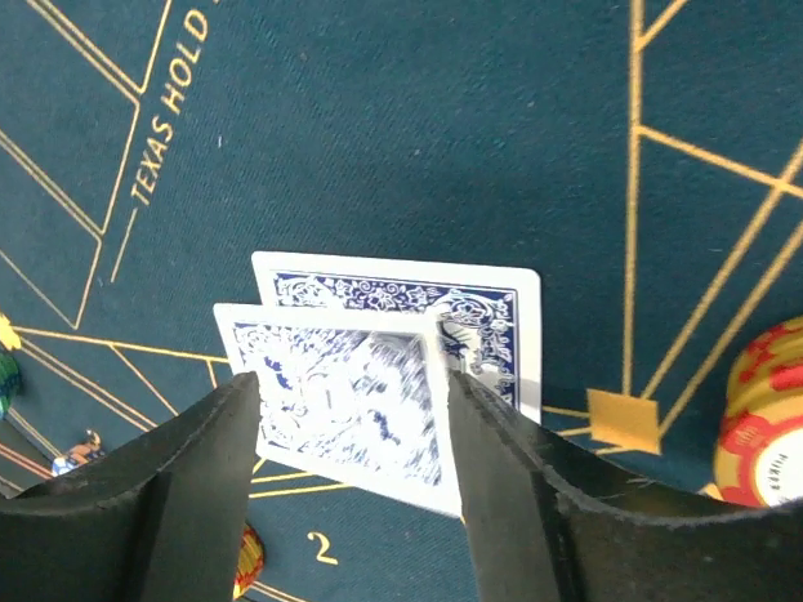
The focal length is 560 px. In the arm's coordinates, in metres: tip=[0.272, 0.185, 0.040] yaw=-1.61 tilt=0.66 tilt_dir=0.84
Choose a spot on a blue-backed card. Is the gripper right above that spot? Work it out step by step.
Blue-backed card: at (348, 366)
Spot straight below the gripper: (393, 375)
Offset right in the image: about -0.016 m
Offset up in the image: about -0.002 m
Image right, in the arm's axes = (cos(yaw), sin(yaw)) = (cos(-1.61), sin(-1.61)) = (-0.039, -0.999)
Image up, in the arm's axes = (-sin(yaw), cos(yaw)) = (0.999, -0.039)
Move = offset right * image right + offset up * image up = -0.016 * (-0.039, -0.999) + (-0.002) * (0.999, -0.039) = (-0.001, 0.016) m
Target = tip + move = (0.272, 0.185) + (-0.001, 0.016) = (0.271, 0.201) m
Distance to move = sqrt((-0.001)^2 + 0.016^2) = 0.016 m
Lined up (within 0.02 m)? 0.016 < 0.02, so yes
